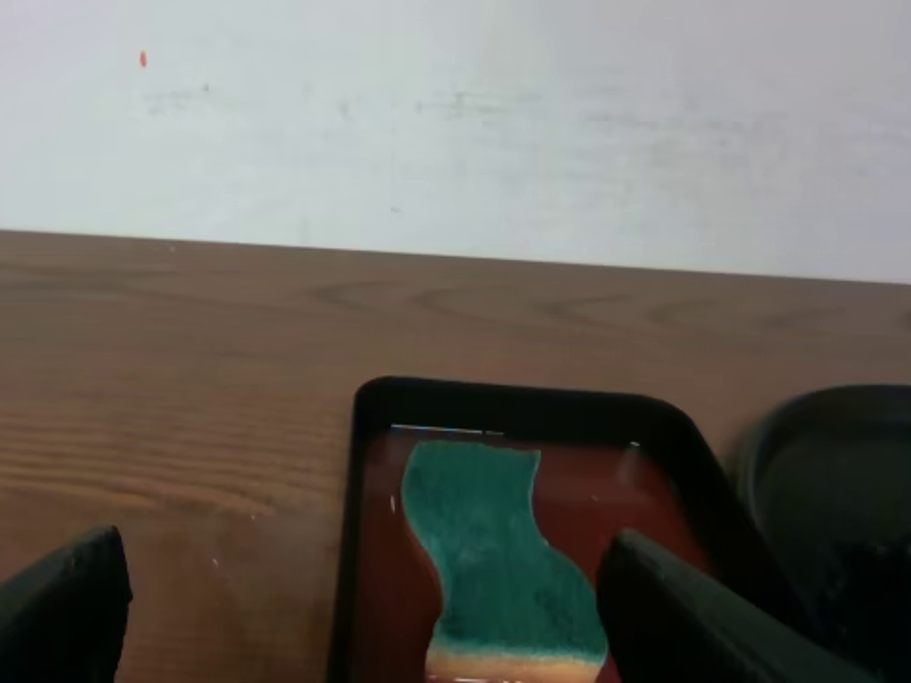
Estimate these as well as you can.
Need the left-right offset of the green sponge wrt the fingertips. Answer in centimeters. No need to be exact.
6 cm right or so.
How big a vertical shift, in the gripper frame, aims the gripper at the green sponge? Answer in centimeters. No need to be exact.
A correction of 14 cm down.
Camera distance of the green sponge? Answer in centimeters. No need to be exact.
24 cm, roughly.
